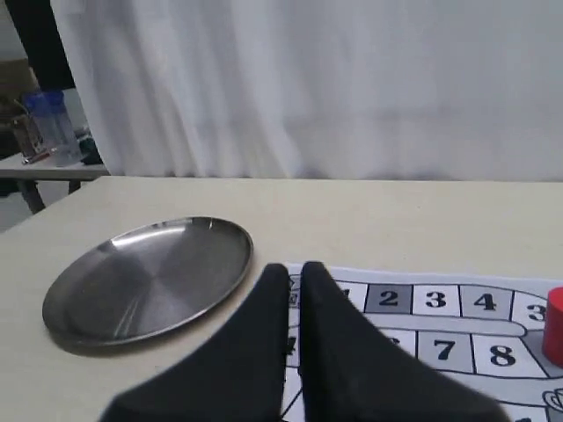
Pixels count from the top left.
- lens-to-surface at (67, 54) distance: 33.2 inches.
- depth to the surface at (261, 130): 30.2 inches.
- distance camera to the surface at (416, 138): 26.6 inches.
